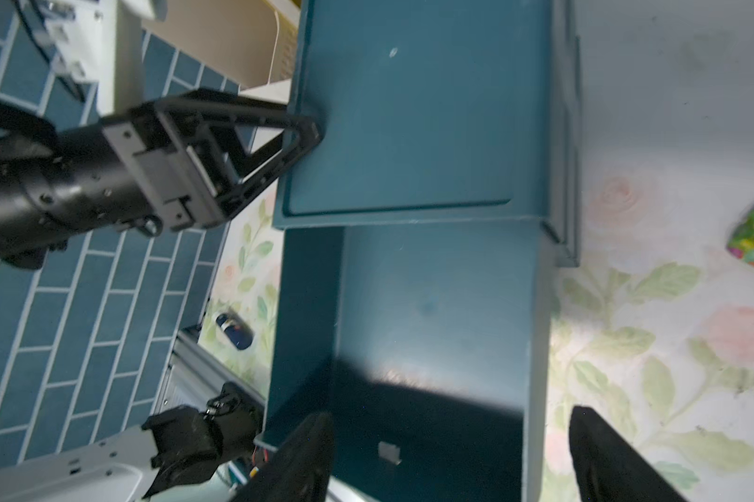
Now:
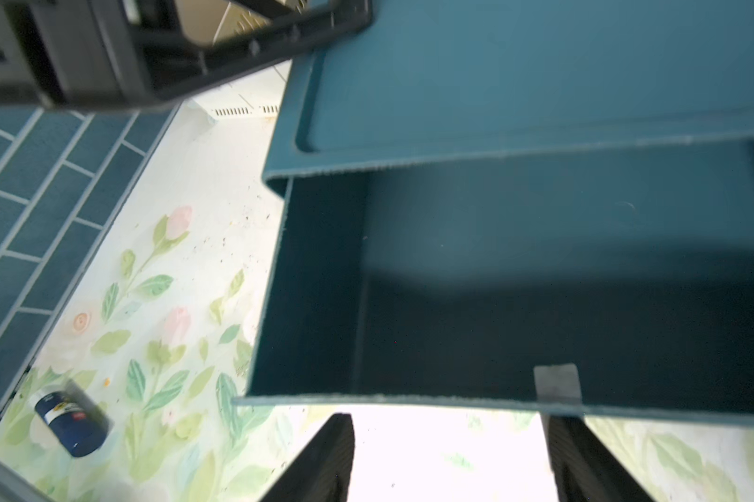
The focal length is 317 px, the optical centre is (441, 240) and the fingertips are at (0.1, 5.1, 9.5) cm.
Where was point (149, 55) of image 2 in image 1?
[223, 204]
